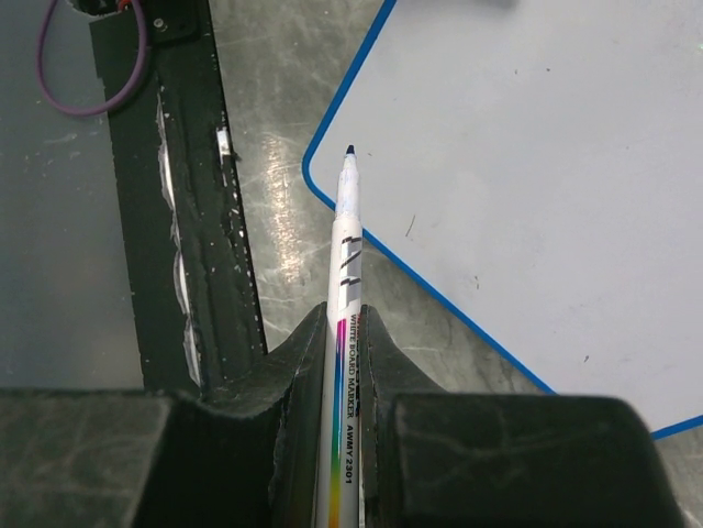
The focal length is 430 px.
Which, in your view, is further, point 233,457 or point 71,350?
point 71,350

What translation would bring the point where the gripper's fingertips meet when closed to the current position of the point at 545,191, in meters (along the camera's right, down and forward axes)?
(0.106, -0.056, 0.085)

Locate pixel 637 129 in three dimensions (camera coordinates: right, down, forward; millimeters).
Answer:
(131, -62, 201)

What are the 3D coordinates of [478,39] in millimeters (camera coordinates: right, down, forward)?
(59, -110, 212)

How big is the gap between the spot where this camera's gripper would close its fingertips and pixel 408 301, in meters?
0.240

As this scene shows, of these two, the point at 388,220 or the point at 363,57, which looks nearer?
the point at 363,57

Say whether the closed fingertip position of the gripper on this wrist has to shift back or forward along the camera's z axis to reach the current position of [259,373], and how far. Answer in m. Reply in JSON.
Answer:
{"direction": "back", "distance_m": 0.059}

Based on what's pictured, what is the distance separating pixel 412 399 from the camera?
35 millimetres

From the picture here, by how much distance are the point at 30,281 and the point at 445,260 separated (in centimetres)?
40.2

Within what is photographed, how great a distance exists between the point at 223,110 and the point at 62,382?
0.988ft

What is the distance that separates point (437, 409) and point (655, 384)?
11.39 inches

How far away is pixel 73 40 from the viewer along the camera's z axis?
451 mm

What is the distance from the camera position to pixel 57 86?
0.445 meters

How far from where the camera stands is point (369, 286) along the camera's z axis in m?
0.389

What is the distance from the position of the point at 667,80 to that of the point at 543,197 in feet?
0.244

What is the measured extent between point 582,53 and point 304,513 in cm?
21.6

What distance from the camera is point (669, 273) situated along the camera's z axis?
22.6 centimetres

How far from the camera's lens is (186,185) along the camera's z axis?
41.7 centimetres

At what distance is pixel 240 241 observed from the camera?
406 mm

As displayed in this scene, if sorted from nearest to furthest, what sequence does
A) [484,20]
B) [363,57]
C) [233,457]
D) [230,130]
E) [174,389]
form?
[233,457] → [484,20] → [363,57] → [174,389] → [230,130]

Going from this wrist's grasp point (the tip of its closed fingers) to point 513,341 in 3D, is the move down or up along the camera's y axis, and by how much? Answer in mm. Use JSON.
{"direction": "down", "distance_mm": 35}

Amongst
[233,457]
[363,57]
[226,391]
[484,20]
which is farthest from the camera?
[363,57]

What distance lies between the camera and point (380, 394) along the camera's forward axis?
7.7 cm

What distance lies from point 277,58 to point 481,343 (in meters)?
0.337

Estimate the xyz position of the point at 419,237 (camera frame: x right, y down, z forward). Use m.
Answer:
(0.039, -0.016, 0.284)

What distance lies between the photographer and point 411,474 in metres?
0.032

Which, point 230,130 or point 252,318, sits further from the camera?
point 230,130
